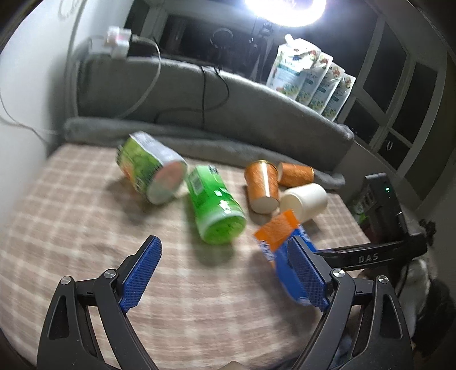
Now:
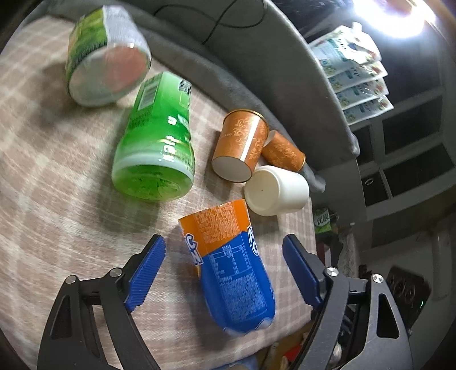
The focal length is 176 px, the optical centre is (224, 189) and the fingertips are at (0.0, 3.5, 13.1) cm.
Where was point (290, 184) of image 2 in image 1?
[306, 195]
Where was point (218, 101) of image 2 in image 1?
[234, 164]
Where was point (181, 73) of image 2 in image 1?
[199, 157]
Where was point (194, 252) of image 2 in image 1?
[268, 251]
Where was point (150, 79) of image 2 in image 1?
[190, 174]
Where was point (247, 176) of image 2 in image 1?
[276, 204]
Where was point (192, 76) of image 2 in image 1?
[208, 156]
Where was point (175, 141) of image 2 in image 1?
[226, 202]
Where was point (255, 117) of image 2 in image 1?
[263, 164]
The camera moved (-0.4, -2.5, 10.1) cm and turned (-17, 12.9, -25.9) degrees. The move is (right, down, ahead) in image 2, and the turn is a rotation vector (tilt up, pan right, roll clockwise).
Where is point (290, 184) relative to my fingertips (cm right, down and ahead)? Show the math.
In image 1: (306, 195)
Lens distortion: too large to triangulate
Depth ≈ 23.0 cm
Right of the camera ≈ 9.0 cm
Down from the camera ≈ -0.7 cm
Offset = (right, down, depth) - fingertips = (9.0, -0.7, 23.0) - (0.0, 3.5, 13.1) = (9.0, -4.2, 9.9) cm
Would closing now pinch that exact spot? no
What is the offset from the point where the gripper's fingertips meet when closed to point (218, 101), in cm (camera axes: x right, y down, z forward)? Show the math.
In image 1: (234, 164)
Lens distortion: small
With the camera's turn undone = (234, 164) rotated by (17, -12.9, 25.9) degrees = (218, 107)
Shift in y = 107 - 101 = 6 px, too small to triangulate
Depth ≈ 28.4 cm
Right of the camera ≈ -1.0 cm
Down from the camera ≈ -15.6 cm
Offset = (right, down, depth) - fingertips = (-1.0, -15.6, 28.4) - (0.0, 3.5, 13.1) = (-1.0, -19.1, 15.3) cm
Would closing now pinch that exact spot? no
